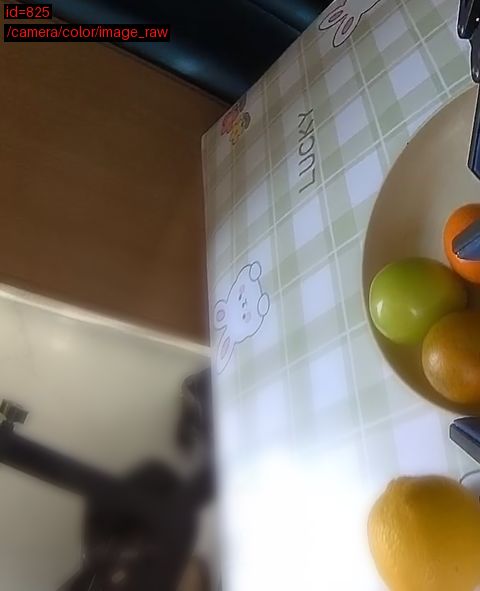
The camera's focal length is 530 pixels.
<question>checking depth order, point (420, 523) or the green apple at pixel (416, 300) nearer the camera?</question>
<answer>point (420, 523)</answer>
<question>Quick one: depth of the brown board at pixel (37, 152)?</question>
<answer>approx. 55.0 cm</answer>
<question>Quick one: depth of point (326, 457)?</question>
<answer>approx. 31.5 cm</answer>
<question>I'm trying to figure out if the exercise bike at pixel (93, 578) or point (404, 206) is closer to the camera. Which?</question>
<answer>point (404, 206)</answer>
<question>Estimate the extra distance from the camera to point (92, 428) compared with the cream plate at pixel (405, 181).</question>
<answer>approx. 86.9 cm</answer>
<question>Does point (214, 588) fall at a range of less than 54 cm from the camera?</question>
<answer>no</answer>
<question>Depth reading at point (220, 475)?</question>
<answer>approx. 41.2 cm</answer>
